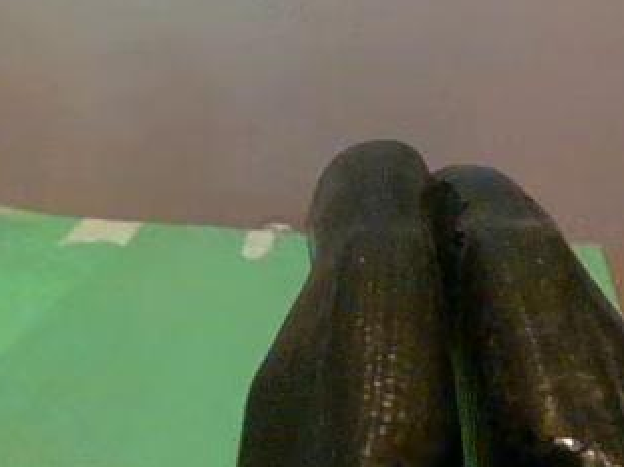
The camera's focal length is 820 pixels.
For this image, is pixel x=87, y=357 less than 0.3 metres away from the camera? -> No
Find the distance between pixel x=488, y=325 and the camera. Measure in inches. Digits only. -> 2.6
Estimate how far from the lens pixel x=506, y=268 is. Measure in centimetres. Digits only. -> 6.9
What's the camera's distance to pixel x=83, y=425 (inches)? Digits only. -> 16.7
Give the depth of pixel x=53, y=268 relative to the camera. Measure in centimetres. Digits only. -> 55.2
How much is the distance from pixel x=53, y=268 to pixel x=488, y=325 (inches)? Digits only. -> 20.5
